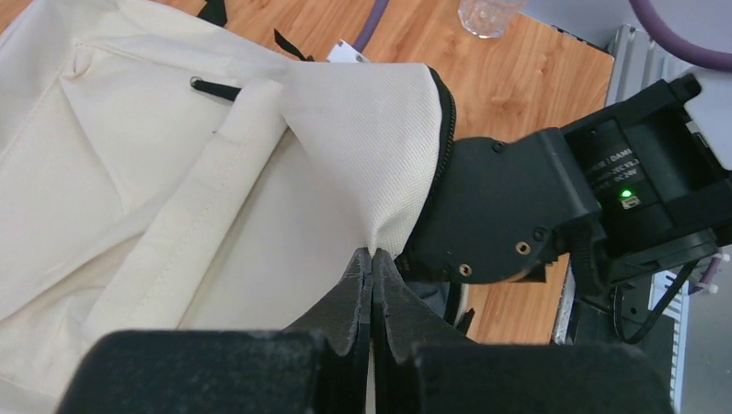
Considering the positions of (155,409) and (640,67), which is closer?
(155,409)

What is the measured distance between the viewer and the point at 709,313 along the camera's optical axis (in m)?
0.390

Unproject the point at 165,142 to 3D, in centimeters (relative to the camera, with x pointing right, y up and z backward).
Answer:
(-15.4, 5.0, -30.8)

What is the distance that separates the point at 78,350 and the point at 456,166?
0.276 meters

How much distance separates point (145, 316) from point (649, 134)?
0.306m

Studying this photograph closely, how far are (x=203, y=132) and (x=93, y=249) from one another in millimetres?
115

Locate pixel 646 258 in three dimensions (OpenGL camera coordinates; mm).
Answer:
(130, -24, -179)

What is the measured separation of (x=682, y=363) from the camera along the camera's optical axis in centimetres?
36.5

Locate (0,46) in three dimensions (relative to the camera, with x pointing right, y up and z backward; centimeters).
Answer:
(-24.8, 10.9, -27.6)

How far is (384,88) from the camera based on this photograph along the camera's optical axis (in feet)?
0.565

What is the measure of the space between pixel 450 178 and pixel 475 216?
18 mm

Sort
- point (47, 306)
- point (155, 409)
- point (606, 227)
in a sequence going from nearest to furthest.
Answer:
1. point (155, 409)
2. point (606, 227)
3. point (47, 306)

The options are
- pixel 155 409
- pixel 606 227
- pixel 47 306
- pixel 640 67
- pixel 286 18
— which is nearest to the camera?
pixel 155 409

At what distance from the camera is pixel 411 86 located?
0.548 ft

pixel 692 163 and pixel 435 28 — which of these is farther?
pixel 435 28

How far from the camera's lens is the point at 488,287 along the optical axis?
0.371 meters

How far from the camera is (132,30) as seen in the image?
0.328 meters

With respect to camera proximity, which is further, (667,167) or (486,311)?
(486,311)

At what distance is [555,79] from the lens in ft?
1.591

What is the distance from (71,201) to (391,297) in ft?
0.941

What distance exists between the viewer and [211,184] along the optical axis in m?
0.295

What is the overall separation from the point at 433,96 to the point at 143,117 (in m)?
0.248

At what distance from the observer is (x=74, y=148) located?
294 millimetres
